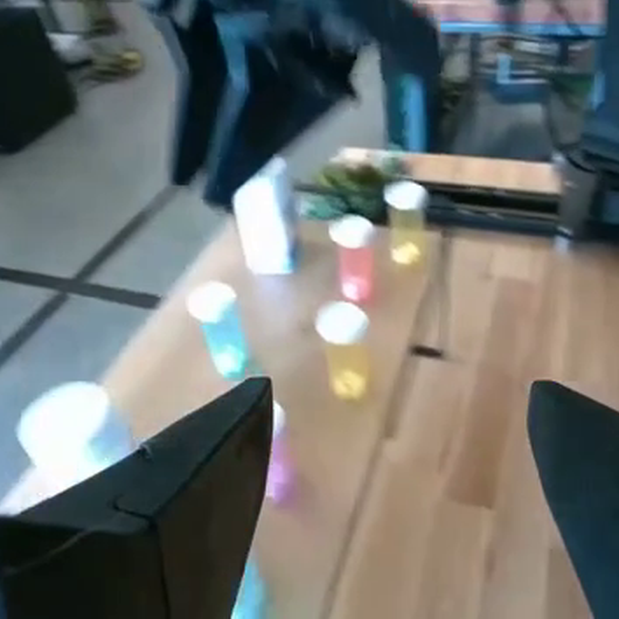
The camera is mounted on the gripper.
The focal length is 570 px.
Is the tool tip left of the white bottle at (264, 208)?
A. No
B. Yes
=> A. No
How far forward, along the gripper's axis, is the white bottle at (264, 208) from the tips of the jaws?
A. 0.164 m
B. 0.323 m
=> B. 0.323 m
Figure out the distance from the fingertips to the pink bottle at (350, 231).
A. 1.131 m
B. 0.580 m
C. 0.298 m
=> C. 0.298 m
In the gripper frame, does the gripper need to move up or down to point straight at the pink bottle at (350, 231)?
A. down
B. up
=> A. down
